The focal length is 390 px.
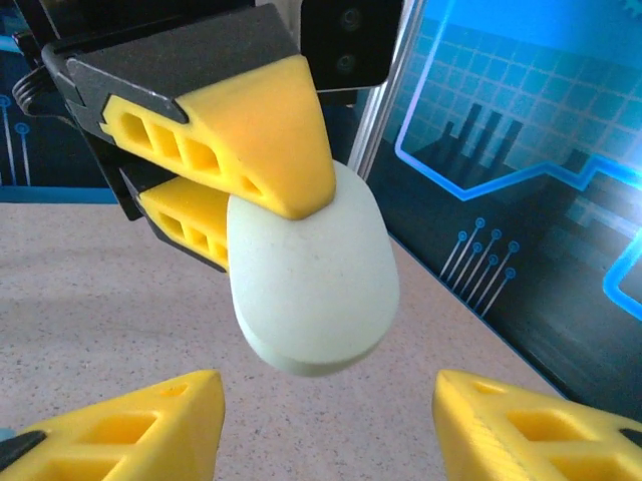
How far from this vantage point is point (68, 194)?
0.660 m

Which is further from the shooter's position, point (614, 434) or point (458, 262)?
point (458, 262)

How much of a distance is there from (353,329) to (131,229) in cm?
59.8

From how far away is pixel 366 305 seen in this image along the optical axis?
90 millimetres

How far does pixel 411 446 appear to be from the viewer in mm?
411

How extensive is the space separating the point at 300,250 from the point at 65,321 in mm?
444

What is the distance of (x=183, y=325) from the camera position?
0.469 m

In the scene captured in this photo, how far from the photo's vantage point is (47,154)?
63.8 cm

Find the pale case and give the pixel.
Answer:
(313, 282)

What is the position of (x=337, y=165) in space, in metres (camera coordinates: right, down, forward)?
(0.004, -0.021, 0.103)

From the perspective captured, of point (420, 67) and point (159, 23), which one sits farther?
point (420, 67)

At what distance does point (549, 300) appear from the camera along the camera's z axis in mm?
584

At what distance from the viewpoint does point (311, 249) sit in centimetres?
9.2

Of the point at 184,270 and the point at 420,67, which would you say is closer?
the point at 184,270

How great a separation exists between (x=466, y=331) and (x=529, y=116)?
0.345 meters

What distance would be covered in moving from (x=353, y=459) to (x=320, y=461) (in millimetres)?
34

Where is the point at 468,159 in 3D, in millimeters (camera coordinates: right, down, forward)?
(260, -151, 695)

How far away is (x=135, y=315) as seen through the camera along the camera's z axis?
46.2 cm
